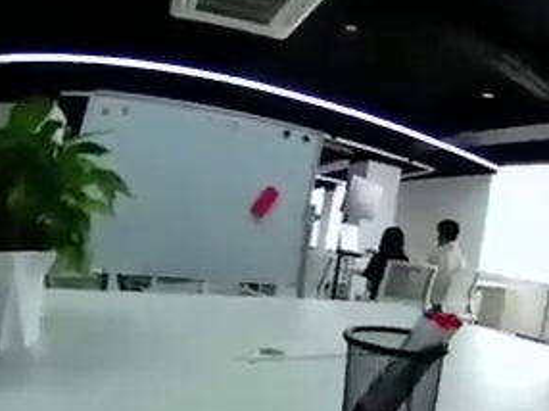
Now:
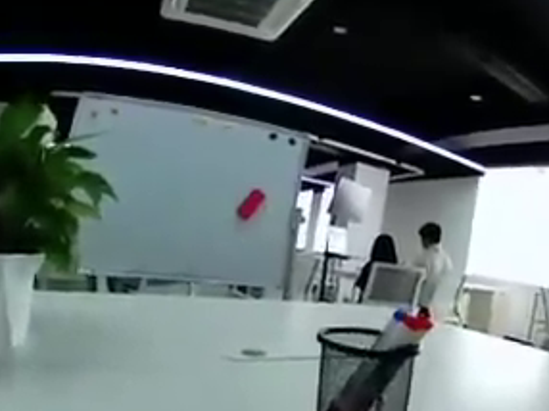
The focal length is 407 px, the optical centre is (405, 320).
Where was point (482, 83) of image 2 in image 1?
[494, 81]
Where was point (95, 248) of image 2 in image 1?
[108, 246]
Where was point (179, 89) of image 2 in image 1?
[190, 87]
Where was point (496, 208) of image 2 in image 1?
[508, 205]
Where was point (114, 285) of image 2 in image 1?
[124, 283]
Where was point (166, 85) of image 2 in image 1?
[177, 84]
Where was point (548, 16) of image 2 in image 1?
out of view
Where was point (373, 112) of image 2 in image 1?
[385, 110]
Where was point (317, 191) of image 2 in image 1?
[329, 188]
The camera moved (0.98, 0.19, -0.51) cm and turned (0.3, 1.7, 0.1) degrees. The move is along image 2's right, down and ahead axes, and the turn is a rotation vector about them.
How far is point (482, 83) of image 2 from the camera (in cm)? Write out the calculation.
In image 1: (494, 81)
Lens distortion: too large to triangulate
Estimated depth ≈ 344.3 cm
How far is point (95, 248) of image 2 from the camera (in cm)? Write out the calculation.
In image 1: (108, 246)
Lens distortion: too large to triangulate
Estimated depth ≈ 100.9 cm
